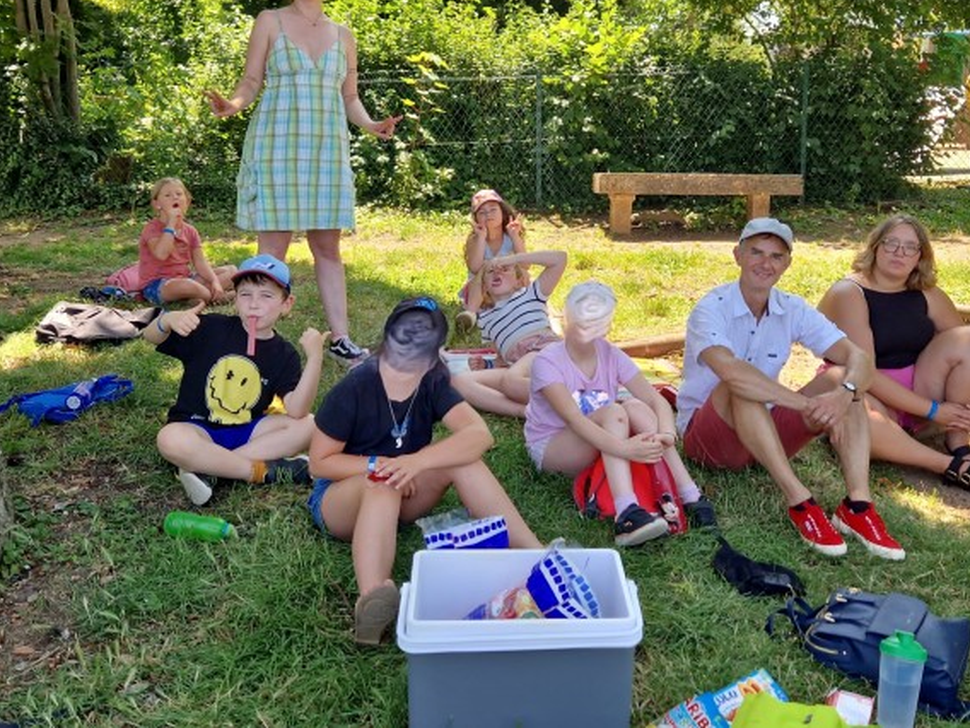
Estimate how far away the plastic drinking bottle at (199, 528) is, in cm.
357.4
